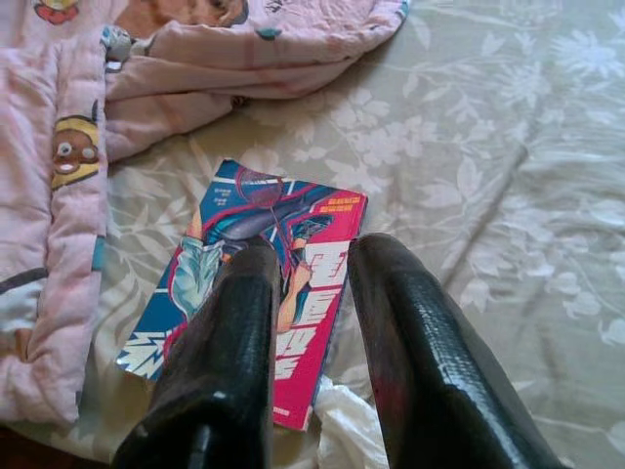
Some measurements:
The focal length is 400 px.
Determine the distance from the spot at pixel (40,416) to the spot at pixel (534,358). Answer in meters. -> 0.39 m
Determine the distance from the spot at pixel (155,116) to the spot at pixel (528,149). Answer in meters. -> 0.41 m
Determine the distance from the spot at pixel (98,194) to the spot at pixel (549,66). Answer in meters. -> 0.55 m
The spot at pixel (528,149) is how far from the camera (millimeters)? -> 429 mm
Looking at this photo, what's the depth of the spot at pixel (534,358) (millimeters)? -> 315 mm
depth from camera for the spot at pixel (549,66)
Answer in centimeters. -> 50 cm
